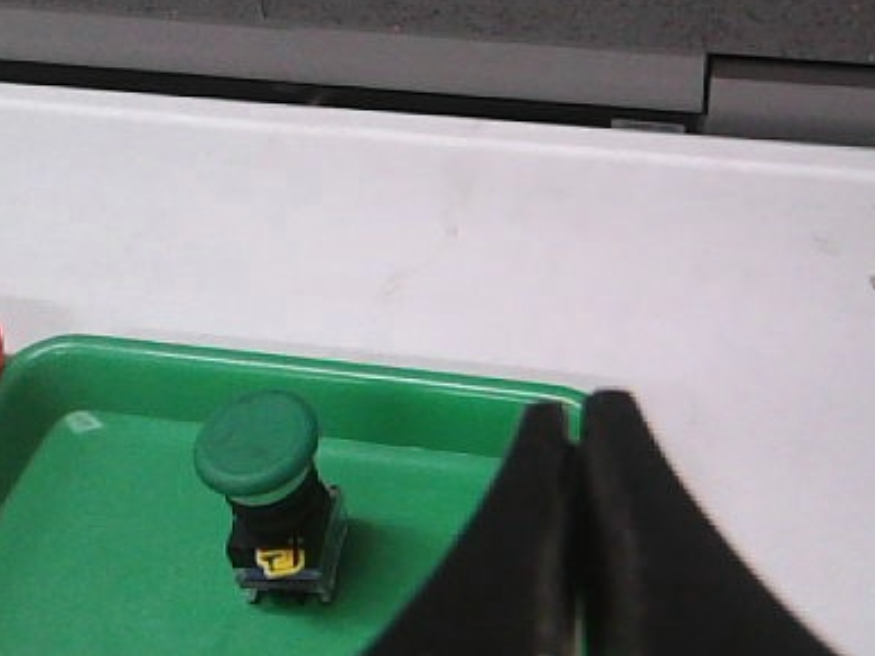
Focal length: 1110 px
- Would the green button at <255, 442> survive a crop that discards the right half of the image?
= yes
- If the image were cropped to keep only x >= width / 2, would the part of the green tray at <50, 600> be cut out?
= yes
